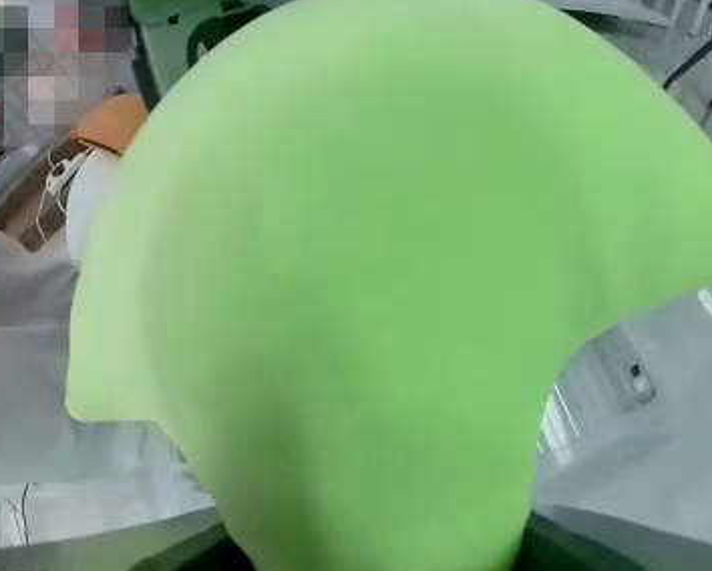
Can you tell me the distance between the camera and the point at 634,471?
16.2 cm

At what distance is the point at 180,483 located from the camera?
372mm

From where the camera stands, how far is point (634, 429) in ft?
1.031

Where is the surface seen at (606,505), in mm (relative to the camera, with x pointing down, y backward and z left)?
(155, -142, -184)

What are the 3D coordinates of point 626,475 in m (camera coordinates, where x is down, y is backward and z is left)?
(0.151, -0.165, -0.228)

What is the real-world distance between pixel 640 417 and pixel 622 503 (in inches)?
12.38

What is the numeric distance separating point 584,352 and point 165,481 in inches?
27.54

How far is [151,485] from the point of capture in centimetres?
38.4

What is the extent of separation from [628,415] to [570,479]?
240 mm

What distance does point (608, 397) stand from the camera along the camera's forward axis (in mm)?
353

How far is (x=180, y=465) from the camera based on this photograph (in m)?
0.384

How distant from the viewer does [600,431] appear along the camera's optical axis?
329mm

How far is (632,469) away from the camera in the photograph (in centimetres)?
16.7

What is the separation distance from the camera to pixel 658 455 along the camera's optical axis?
16.1cm

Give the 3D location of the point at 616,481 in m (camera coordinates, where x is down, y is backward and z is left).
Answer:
(0.154, -0.164, -0.216)
